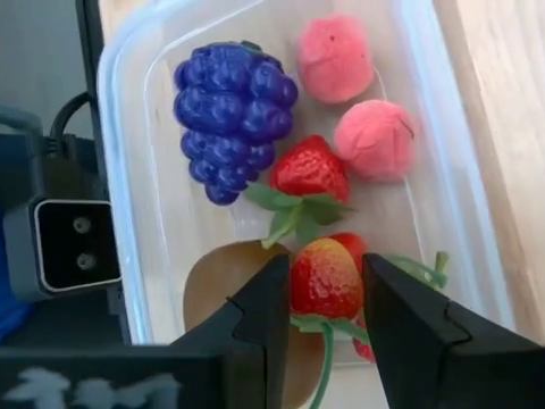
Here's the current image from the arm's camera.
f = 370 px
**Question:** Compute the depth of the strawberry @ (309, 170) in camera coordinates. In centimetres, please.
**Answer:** 13.6cm

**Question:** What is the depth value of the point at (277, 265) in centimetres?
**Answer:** 9.7cm

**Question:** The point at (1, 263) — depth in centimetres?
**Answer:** 57.5cm

